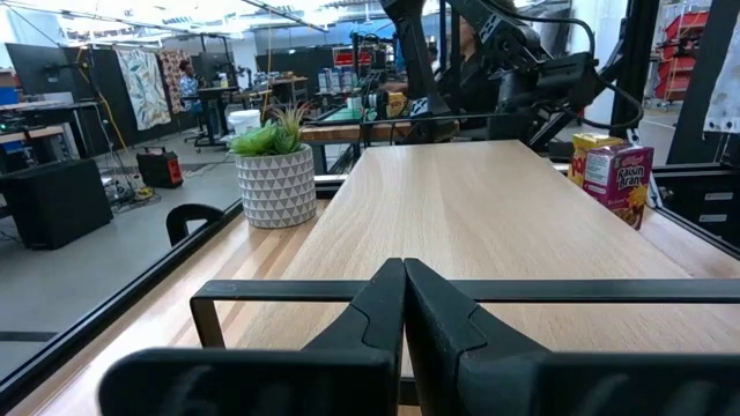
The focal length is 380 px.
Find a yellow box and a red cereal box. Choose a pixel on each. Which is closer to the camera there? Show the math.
Yellow box: at (586, 140), depth ≈ 55.2 cm
Red cereal box: at (618, 163), depth ≈ 49.2 cm
Compare the depths: 49.2 < 55.2
Closer to the camera: red cereal box
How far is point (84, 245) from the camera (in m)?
3.009
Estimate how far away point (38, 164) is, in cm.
340.2
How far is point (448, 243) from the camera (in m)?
0.221
